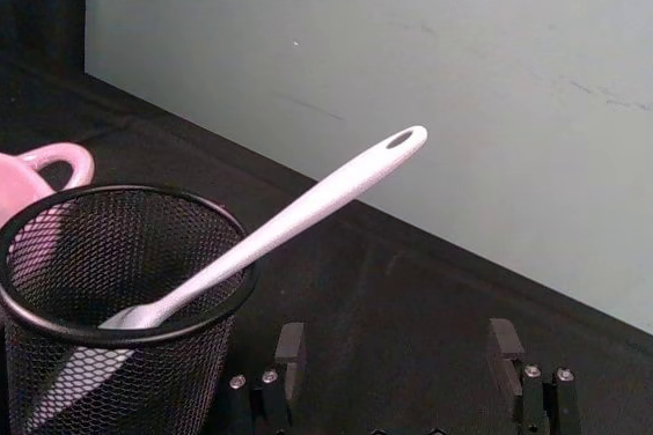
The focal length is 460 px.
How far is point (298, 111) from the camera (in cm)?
78.1
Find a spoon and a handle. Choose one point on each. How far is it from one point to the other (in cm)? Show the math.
Spoon: at (321, 199), depth ≈ 16.9 cm
Handle: at (384, 156), depth ≈ 17.0 cm
Gap in the image plane ≈ 2.8 cm
Depth gap = 17.0 − 16.9 = 0.1 cm
Straight-line distance = √(gap in the image plane² + depth gap²) = √(2.8² + 0.1²) = 2.8 cm
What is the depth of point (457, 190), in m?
0.750
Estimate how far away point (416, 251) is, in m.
0.395
